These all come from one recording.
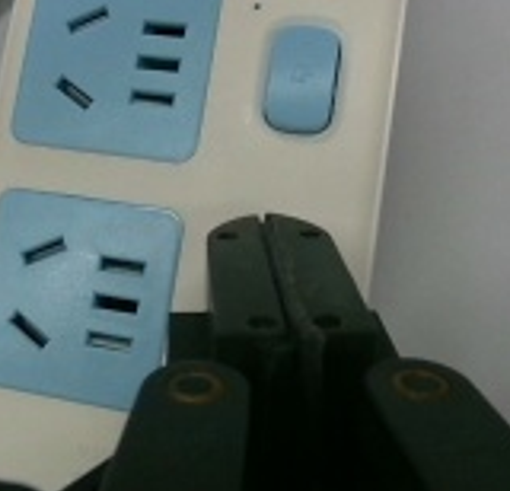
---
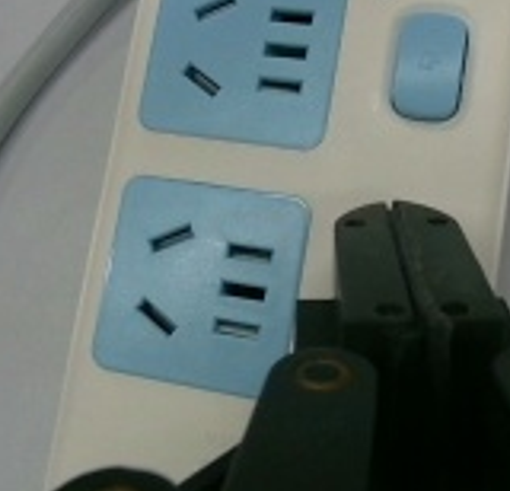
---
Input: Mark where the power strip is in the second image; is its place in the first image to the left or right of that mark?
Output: left
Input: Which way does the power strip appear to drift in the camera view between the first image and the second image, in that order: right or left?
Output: right
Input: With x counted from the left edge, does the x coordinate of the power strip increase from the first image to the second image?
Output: yes
